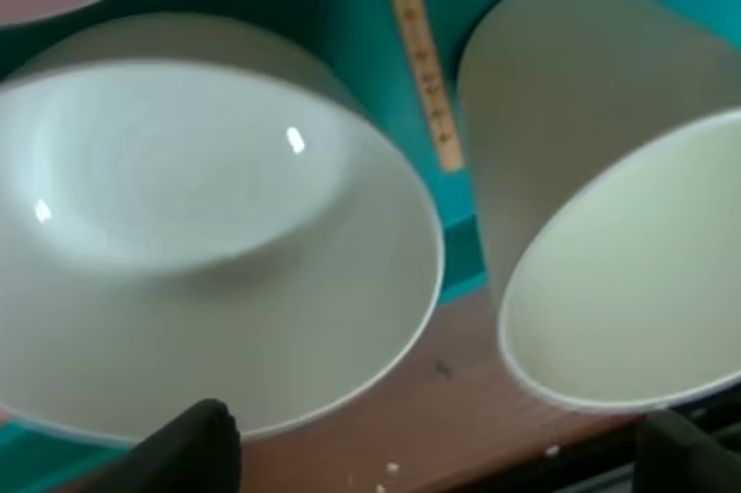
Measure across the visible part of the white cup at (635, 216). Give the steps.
Actual span ≈ 7.3 cm
Edge pixels: (534, 392), (734, 47)
Span in the image = sqrt((734 - 534)^2 + (392 - 47)^2) = 399 px
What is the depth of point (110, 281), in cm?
19.2
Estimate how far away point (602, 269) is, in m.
0.159
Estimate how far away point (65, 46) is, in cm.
15.0
